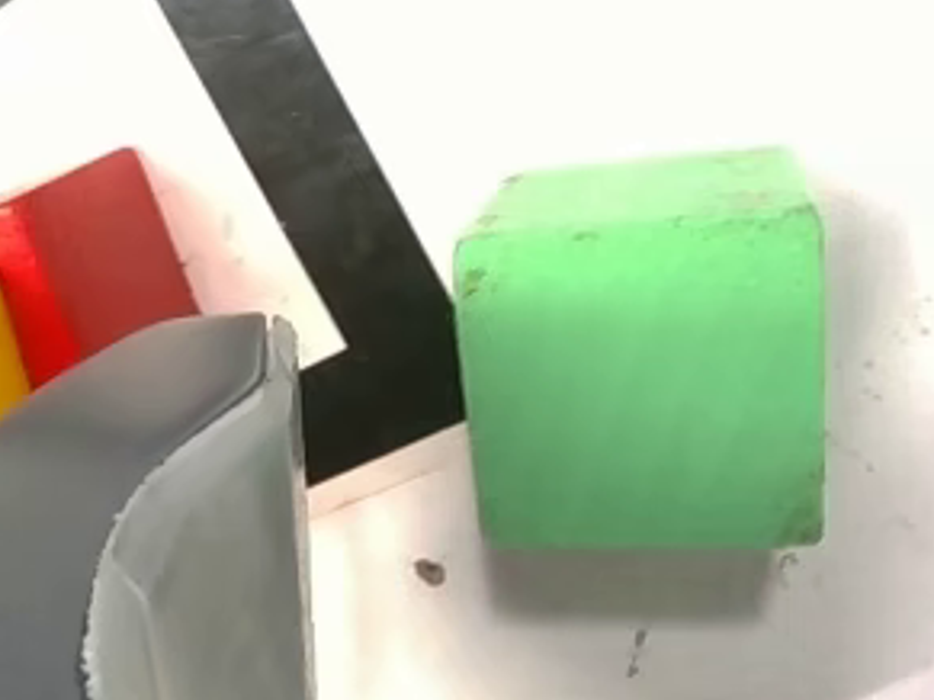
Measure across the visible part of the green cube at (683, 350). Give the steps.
Real size ≈ 3.9 cm
Edges: (460, 350), (823, 350)
Size in pixels = 823 - 460 = 363 px
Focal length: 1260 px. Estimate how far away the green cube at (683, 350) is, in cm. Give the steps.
Depth = focal length * real size / size in pixels = 1260 * 3.9 / 363 = 13.5 cm
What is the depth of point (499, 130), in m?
0.17
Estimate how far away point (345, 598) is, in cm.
21.1
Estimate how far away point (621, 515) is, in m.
0.15
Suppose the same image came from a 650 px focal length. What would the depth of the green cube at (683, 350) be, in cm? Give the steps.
Depth = focal length * real size / size in pixels = 650 * 3.9 / 363 = 7.0 cm
